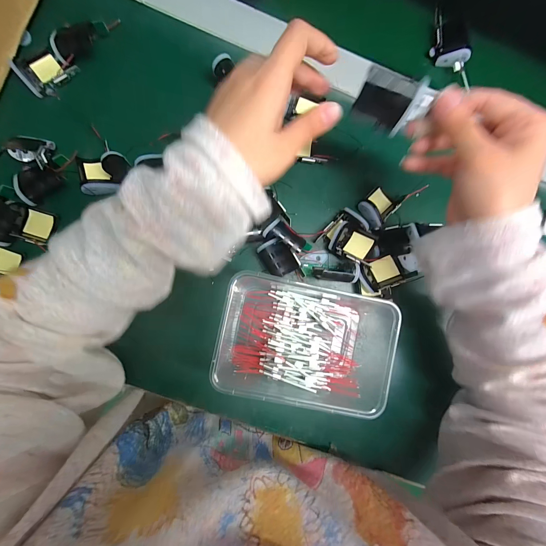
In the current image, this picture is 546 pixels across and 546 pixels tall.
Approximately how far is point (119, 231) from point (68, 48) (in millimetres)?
262

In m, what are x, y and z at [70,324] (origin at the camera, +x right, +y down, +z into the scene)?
(-0.136, 0.034, 0.172)

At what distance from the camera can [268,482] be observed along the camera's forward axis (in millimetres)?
216

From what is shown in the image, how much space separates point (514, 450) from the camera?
210 mm

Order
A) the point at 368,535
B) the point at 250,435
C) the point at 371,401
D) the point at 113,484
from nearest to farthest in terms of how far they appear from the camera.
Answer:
1. the point at 113,484
2. the point at 368,535
3. the point at 371,401
4. the point at 250,435

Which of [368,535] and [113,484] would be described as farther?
[368,535]

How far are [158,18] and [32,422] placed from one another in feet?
1.310

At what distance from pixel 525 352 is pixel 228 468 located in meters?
0.259

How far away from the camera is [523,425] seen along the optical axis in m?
0.207

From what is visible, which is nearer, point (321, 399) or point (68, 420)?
point (68, 420)

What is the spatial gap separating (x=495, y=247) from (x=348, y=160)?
18.3cm

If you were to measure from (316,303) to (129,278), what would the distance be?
0.185 metres

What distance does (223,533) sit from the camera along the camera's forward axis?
0.173 metres

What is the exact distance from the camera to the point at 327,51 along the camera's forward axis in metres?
0.173

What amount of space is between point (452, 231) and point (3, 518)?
320mm

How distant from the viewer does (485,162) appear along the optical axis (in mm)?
169

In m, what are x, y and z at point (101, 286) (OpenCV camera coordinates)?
(-0.111, 0.009, 0.167)

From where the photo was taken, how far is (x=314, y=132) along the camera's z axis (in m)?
0.180

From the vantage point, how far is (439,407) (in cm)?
29.2

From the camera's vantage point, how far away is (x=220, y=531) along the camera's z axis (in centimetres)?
17.2

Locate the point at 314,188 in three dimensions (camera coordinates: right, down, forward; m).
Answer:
(0.049, -0.100, 0.306)

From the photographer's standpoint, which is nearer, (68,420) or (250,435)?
(68,420)

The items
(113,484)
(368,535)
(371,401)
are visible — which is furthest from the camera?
(371,401)
